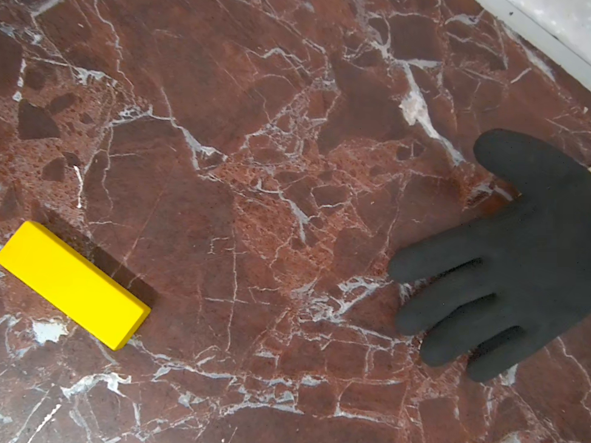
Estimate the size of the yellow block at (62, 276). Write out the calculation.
True size ≈ 9.4 cm
Edges: (11, 237), (135, 332)
Apparent size = √((135 - 11)² + (332 - 237)²) = 156 px
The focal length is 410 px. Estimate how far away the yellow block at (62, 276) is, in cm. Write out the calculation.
Distance = focal length · true size / apparent size = 410 · 9.4 / 156 = 24.7 cm
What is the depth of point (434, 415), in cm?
29.8
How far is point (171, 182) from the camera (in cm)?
28.7
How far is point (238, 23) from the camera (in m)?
0.303
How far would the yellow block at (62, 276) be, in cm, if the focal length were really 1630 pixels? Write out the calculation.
Distance = focal length · true size / apparent size = 1630 · 9.4 / 156 = 98.2 cm
